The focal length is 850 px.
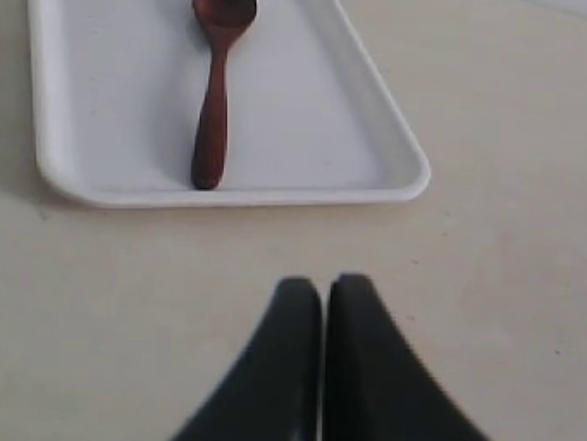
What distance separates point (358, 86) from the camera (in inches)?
19.84

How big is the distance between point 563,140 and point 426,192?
0.417ft

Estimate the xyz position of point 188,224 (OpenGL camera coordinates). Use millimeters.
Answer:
(-48, -2, -393)

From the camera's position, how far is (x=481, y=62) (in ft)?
1.878

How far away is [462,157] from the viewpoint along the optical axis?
1.583ft

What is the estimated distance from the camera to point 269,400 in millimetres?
86

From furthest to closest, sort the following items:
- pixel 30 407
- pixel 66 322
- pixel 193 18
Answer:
pixel 193 18, pixel 66 322, pixel 30 407

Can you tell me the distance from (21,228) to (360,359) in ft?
0.984

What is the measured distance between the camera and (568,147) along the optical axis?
0.518 meters

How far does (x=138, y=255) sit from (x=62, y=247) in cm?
3.1

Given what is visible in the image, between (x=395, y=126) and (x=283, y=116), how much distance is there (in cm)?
6.4

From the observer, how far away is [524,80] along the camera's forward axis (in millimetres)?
569

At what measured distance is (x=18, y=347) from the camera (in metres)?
0.327

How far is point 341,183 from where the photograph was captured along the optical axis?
1.439 ft

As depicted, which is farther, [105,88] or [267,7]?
[267,7]

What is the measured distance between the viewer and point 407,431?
81 millimetres

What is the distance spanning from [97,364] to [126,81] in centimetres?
18.0

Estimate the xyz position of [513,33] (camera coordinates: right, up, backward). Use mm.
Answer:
(165, 139, -619)

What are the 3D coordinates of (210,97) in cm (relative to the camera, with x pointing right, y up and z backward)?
(-4.4, 6.5, -45.0)

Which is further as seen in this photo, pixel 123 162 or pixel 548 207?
pixel 548 207

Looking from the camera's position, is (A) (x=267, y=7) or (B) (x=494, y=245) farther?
(A) (x=267, y=7)

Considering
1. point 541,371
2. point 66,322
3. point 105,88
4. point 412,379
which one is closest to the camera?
point 412,379

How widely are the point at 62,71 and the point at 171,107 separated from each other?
0.196ft
